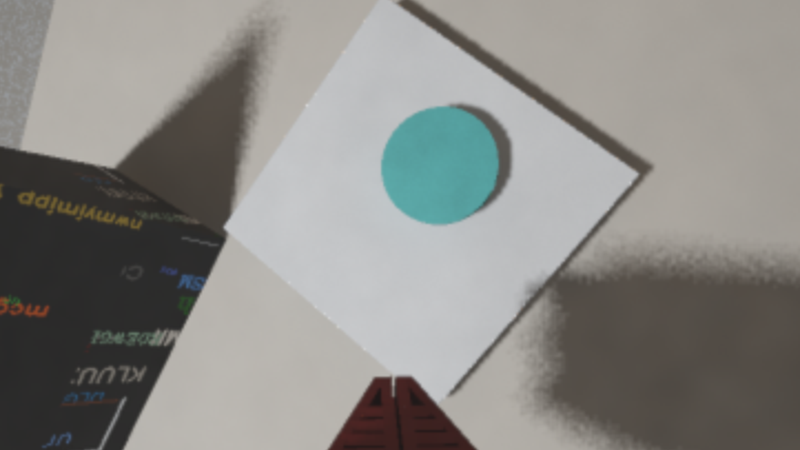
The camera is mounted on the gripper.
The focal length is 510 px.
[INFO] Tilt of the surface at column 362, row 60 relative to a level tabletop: 0°
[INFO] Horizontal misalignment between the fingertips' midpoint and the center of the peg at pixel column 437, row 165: 7 centimeters
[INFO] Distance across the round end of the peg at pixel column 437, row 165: 5 centimeters
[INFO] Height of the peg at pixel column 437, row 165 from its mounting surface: 1 centimeter
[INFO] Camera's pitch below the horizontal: 79°
